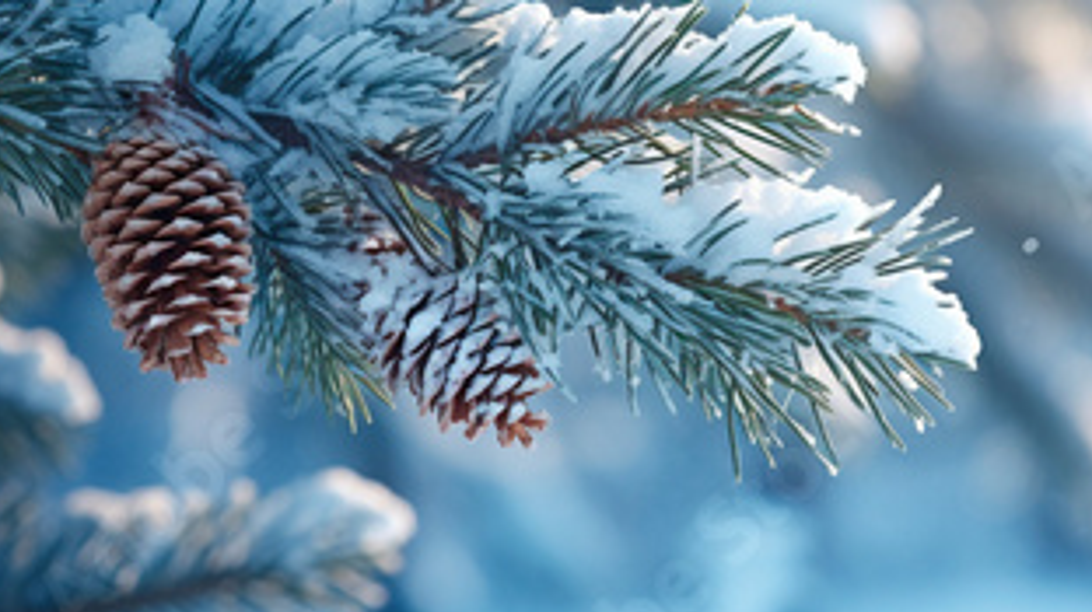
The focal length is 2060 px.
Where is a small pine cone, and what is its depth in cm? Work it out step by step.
Pixel: (169, 250)
Edge pixels: (141, 138), (197, 375)
Size in the image = √((197 - 141)² + (375 - 138)²) = 244 px
Physical size ≈ 5.3 cm
Depth = focal length × physical size / size in the image = 2060 × 5.3 / 244 = 44.7 cm
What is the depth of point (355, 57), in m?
0.446
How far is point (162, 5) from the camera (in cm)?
45.7
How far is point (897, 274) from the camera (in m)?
0.440
